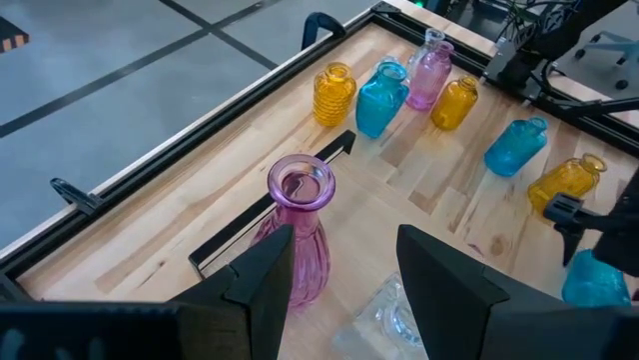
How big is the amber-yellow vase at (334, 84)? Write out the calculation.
Physical size ≈ 10.6 cm
Edges: (334, 63), (334, 125)
Size in pixels = 125 − 63 = 62 px
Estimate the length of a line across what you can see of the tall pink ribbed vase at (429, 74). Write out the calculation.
Physical size ≈ 5.9 cm
Edges: (417, 68), (444, 82)
Size in pixels = √((444 − 417)² + (82 − 68)²) = 30 px
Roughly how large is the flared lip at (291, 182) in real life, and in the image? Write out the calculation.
Physical size ≈ 3.4 cm
Edges: (268, 182), (334, 182)
Size in pixels = 334 − 268 = 66 px
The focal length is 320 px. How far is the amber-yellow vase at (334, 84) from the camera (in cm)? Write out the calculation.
Depth = focal length × physical size ÷ size in pixels = 320 × 10.6 ÷ 62 = 54.7 cm
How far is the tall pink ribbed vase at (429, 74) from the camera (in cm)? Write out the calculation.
Depth = focal length × physical size ÷ size in pixels = 320 × 5.9 ÷ 30 = 62.9 cm
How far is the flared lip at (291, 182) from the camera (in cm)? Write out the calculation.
Depth = focal length × physical size ÷ size in pixels = 320 × 3.4 ÷ 66 = 16.5 cm
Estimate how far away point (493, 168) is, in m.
0.586
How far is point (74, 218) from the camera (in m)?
0.413
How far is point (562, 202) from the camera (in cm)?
43.9
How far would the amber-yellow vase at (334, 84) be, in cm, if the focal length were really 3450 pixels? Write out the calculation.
Depth = focal length × physical size ÷ size in pixels = 3450 × 10.6 ÷ 62 = 589.8 cm
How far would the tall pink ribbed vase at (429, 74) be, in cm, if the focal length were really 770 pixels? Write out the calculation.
Depth = focal length × physical size ÷ size in pixels = 770 × 5.9 ÷ 30 = 151.4 cm
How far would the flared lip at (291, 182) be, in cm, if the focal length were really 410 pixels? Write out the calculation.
Depth = focal length × physical size ÷ size in pixels = 410 × 3.4 ÷ 66 = 21.1 cm
